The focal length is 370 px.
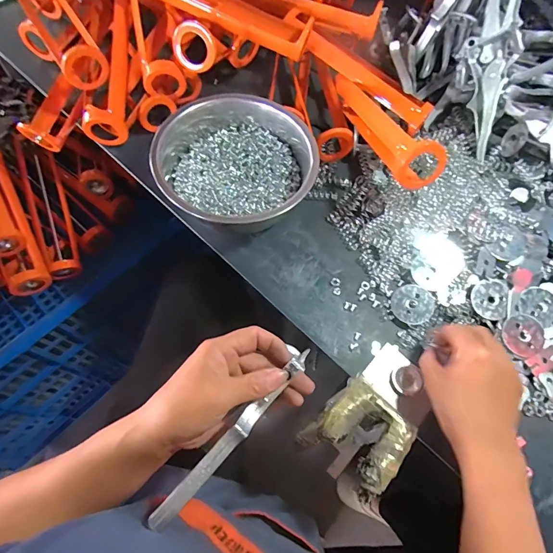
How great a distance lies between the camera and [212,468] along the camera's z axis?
0.285m

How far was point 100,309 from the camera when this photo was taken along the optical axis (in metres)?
0.666

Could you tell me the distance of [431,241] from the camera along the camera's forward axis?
1.459ft

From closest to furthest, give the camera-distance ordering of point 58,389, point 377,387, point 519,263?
point 377,387
point 519,263
point 58,389

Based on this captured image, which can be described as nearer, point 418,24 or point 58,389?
point 418,24

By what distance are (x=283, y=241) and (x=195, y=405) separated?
0.243 meters

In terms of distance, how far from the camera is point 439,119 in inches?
21.71

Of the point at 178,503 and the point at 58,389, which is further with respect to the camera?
the point at 58,389

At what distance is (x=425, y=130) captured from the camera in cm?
54.6

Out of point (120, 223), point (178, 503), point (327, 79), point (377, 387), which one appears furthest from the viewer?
point (120, 223)

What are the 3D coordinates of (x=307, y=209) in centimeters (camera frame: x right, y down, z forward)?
(4.0, -8.7, 48.5)

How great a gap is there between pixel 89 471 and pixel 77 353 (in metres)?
0.521

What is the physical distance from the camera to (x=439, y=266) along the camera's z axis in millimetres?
438

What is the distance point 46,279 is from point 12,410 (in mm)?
337

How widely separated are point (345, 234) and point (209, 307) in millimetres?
217

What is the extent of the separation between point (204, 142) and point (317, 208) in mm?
170

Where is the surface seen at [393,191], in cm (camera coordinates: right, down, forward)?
(15.0, -11.0, 47.5)

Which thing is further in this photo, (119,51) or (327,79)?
(327,79)

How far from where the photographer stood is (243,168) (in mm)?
480

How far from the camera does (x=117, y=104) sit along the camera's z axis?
1.547ft

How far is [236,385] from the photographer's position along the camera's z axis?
286 mm

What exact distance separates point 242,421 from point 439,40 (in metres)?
0.608

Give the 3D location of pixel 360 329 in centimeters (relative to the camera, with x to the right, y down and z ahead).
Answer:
(9.6, 6.0, 42.0)
